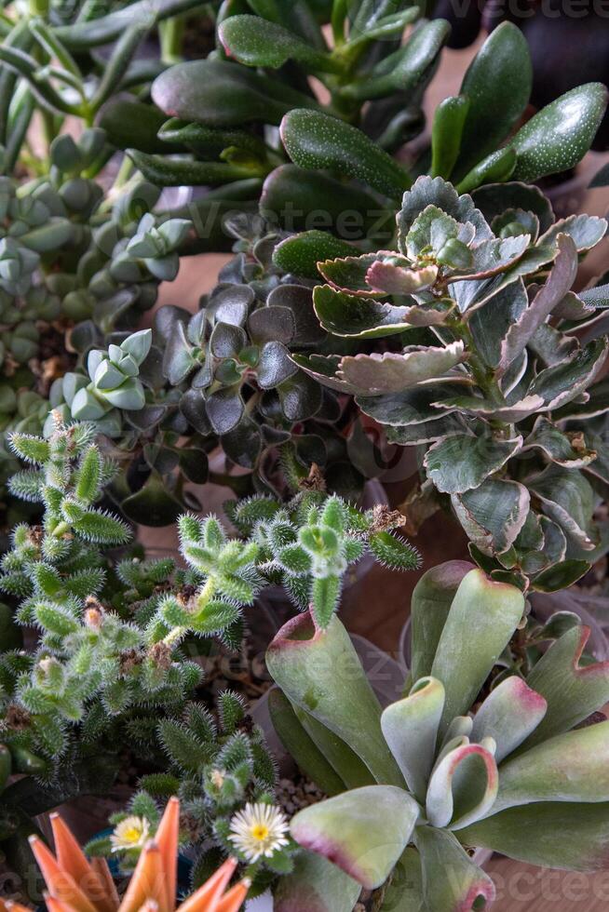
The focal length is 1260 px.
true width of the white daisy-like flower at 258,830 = 0.6 inches
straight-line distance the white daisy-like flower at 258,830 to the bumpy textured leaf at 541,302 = 6.7 inches
